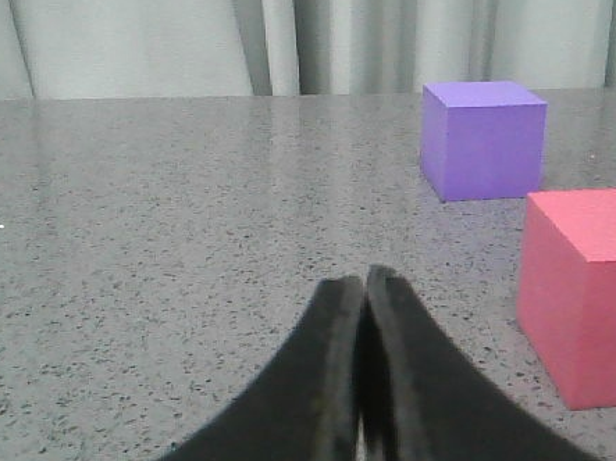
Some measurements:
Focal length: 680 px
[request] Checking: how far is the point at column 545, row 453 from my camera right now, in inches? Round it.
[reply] 3 in
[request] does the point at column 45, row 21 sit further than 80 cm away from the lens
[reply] no
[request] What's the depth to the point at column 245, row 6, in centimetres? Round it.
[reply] 62 cm
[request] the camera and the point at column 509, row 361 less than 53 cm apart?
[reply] yes
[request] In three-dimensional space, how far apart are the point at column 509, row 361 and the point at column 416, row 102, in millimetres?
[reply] 386 mm
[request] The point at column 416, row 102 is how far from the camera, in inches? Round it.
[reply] 24 in
